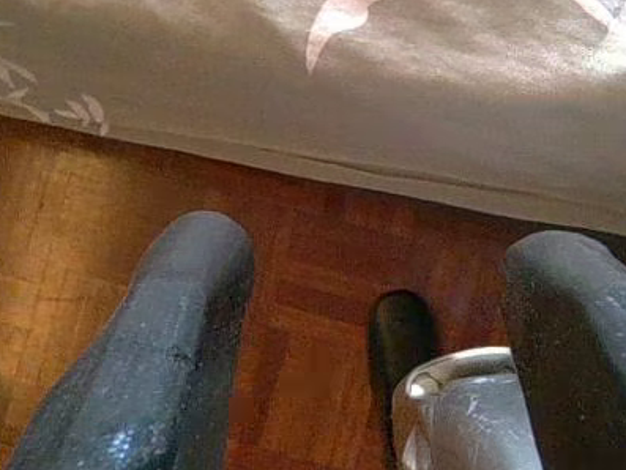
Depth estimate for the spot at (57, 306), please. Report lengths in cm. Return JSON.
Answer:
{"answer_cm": 73.7}
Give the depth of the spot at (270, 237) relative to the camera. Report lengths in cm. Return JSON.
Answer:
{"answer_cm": 70.9}
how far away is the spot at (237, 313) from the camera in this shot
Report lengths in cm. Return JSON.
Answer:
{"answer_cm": 9.1}
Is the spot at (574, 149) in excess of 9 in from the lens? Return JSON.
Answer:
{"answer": true}
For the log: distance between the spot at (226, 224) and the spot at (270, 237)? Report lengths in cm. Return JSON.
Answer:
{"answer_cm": 61.1}
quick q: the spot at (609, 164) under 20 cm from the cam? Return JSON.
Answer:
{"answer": false}
